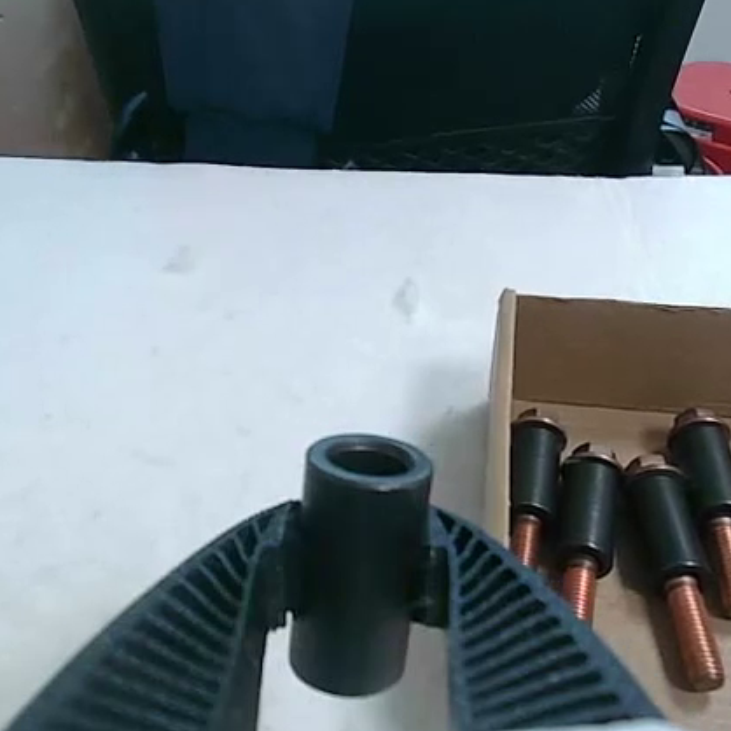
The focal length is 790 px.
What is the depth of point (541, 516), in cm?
24.4
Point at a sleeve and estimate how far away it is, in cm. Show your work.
Location: (366, 563)
Opposite edges: (353, 694), (371, 434)
Span in pixels = sqrt((371 - 353)^2 + (694 - 434)^2) = 261 px
Real span: about 4.3 cm
Depth = focal length * real span / span in pixels = 790 * 4.3 / 261 = 13.0 cm
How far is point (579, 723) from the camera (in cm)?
8.3
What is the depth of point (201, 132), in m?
0.480
